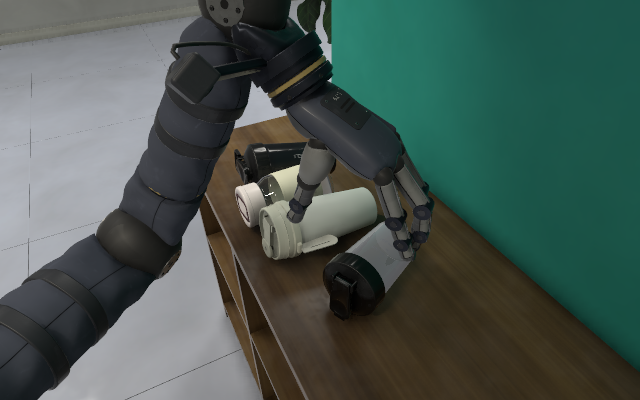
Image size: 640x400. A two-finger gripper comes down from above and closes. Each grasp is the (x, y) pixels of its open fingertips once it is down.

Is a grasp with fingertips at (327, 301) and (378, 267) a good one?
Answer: Yes

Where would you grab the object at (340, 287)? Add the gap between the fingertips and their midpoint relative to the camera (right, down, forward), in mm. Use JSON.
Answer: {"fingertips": [[321, 290], [383, 273]], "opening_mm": 90, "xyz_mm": [45, 109, 577]}

